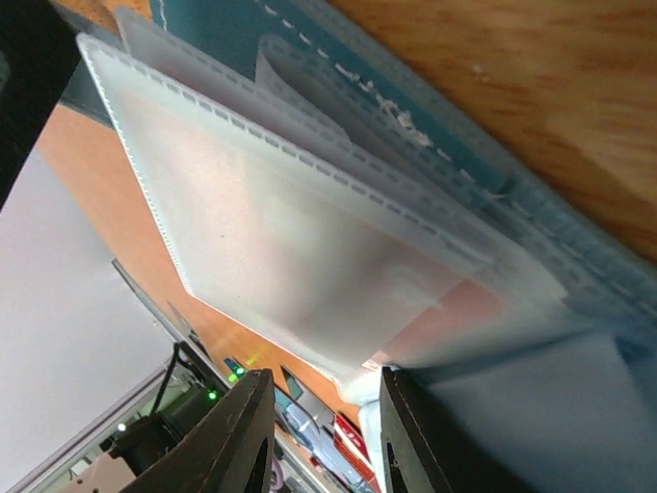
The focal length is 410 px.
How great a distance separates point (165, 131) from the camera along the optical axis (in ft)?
0.239

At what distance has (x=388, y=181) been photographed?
6.0cm

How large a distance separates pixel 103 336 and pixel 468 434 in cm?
79.1

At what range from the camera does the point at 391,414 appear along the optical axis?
0.085 metres

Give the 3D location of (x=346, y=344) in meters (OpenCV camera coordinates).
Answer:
(0.005, 0.025, 0.102)

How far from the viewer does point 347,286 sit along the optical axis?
0.080m

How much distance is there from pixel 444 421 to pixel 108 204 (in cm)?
30.0

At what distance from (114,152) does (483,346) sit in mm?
176

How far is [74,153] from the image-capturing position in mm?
268

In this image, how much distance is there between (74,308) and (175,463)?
0.724 metres

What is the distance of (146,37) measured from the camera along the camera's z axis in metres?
0.061

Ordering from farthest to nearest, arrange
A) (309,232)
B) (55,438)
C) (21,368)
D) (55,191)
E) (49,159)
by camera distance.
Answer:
(55,438) → (21,368) → (55,191) → (49,159) → (309,232)

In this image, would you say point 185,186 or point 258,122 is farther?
point 185,186

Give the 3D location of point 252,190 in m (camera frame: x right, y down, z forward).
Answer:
(-0.014, -0.010, 0.074)

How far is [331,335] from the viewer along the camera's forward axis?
0.337 ft

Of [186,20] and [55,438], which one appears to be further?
[55,438]

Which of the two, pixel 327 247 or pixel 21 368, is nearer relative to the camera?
pixel 327 247

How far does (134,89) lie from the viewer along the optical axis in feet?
0.217

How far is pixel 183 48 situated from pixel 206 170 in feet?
0.073

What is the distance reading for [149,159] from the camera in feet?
0.273

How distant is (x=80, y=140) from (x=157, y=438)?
1.217 ft

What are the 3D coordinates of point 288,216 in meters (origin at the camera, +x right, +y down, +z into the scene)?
(-0.007, -0.005, 0.073)

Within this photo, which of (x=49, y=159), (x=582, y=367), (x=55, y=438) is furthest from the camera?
(x=55, y=438)
